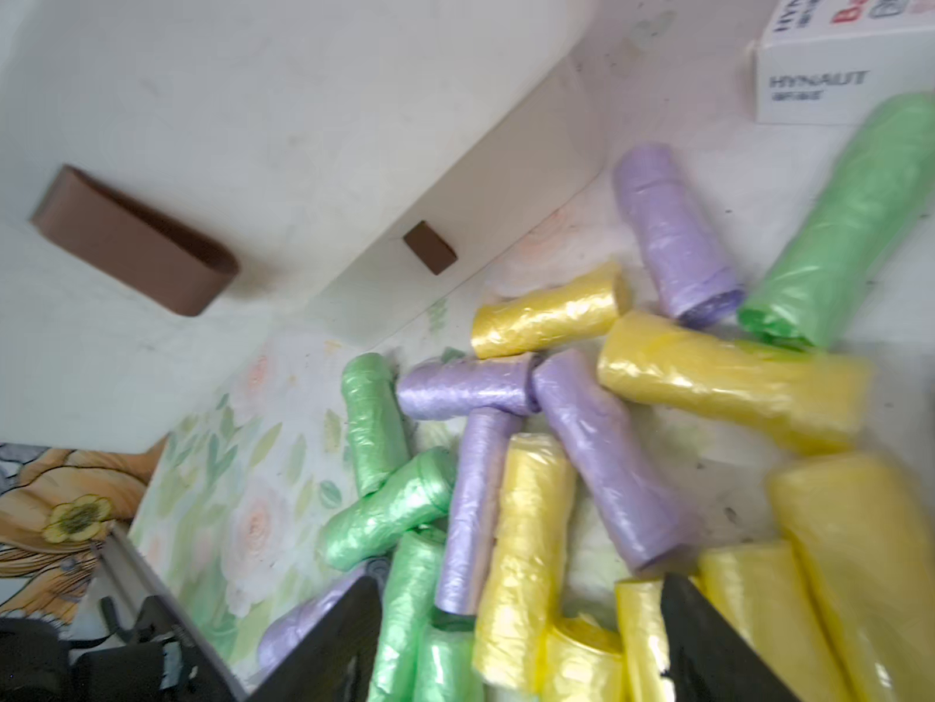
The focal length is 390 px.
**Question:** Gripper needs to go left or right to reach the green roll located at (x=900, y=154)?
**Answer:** right

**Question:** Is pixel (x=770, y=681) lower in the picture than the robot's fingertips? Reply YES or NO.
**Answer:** YES

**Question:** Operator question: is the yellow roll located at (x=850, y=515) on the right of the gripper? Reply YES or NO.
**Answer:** YES

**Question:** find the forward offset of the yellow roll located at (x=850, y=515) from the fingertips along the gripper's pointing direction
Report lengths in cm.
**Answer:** 3.8cm

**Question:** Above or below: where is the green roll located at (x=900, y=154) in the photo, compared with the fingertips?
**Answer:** above

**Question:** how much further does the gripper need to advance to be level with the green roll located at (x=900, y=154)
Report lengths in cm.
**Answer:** 11.5cm

